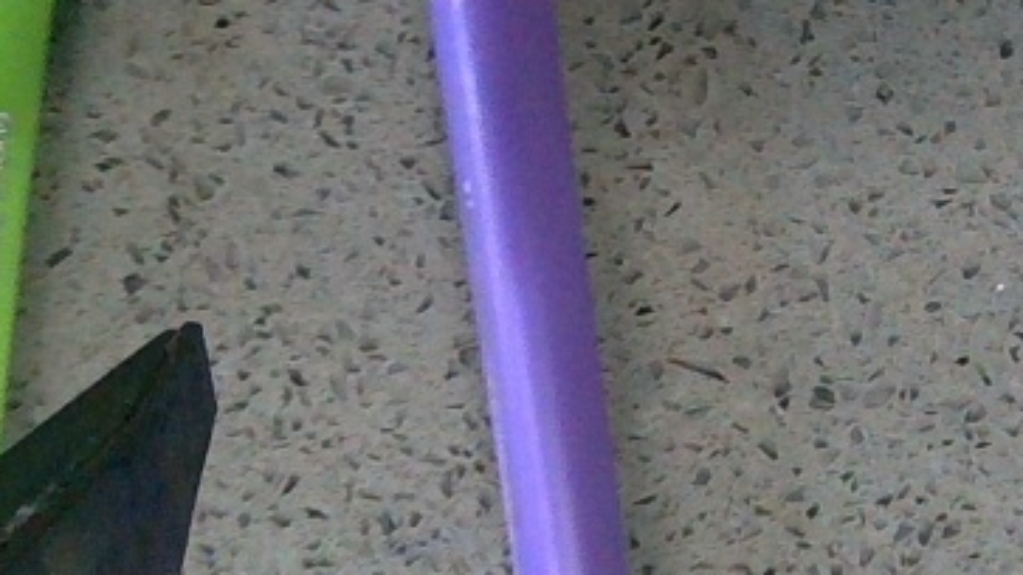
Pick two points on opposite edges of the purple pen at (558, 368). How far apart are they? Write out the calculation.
Physical size ≈ 1.4 cm
Opposite edges: (489, 378), (598, 363)
Apparent size = √((598 − 489)² + (378 − 363)²) = 110 px
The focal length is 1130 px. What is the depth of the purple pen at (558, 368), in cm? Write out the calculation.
Depth = focal length × physical size / apparent size = 1130 × 1.4 / 110 = 14.4 cm
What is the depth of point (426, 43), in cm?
14.8
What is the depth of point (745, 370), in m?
0.150
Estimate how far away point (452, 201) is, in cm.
14.9
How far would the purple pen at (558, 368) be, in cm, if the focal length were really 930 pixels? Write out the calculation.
Depth = focal length × physical size / apparent size = 930 × 1.4 / 110 = 11.8 cm
